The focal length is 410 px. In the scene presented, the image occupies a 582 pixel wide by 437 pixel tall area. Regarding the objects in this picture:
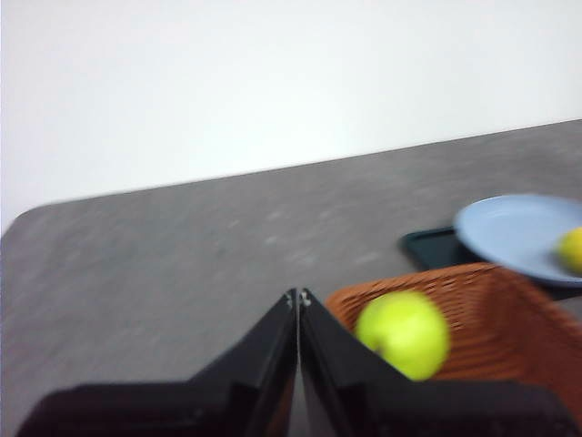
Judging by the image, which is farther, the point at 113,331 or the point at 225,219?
the point at 225,219

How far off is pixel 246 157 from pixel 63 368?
47.7cm

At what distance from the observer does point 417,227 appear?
589 mm

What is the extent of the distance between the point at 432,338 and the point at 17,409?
0.37m

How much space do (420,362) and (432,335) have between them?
0.075 ft

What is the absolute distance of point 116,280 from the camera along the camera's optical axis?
20.77 inches

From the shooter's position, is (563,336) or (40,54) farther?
(40,54)

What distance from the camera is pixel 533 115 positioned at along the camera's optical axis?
908 mm

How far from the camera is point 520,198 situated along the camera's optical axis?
1.968 feet

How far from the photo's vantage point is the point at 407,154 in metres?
0.82

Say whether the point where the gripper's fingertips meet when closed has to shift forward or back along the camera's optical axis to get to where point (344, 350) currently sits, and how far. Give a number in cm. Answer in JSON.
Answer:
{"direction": "back", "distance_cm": 4.3}

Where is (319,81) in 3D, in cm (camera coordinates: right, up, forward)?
(4.0, 25.0, 75.1)

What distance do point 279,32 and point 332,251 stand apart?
1.289 ft

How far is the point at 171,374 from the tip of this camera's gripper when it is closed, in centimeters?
31.2

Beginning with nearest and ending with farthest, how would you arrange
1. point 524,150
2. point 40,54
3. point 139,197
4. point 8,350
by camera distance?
point 8,350, point 40,54, point 139,197, point 524,150

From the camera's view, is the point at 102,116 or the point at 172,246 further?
the point at 102,116

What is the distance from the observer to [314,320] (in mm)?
106

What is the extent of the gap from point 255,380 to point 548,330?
1.163 ft

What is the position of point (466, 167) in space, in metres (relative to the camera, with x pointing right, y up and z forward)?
(0.304, 0.094, 0.746)

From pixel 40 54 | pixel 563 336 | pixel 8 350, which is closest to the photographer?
pixel 563 336

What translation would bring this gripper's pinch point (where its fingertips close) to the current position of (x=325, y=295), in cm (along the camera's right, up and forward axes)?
(3.2, -6.1, 34.3)

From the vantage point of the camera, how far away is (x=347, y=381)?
77mm

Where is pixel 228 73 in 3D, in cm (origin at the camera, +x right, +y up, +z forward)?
(-11.8, 24.8, 70.5)

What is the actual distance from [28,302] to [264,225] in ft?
1.03

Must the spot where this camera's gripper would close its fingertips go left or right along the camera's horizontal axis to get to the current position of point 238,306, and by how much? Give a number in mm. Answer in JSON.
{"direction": "left", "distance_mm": 67}

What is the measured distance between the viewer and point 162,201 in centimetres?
71.5

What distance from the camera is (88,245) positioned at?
60.9 cm
